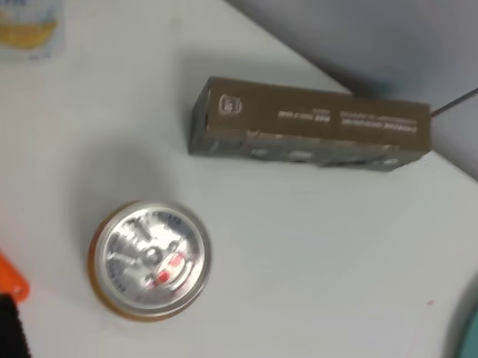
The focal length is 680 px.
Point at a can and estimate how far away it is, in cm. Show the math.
Pixel: (149, 249)
Opposite edges: (89, 258), (209, 265)
Span in the image = √((209 - 89)² + (265 - 258)²) = 120 px
Physical span ≈ 6.1 cm
Distance = focal length × physical span / span in the image = 680 × 6.1 / 120 = 34.6 cm
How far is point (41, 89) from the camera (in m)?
0.423
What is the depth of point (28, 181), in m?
0.407
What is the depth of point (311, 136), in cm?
39.5
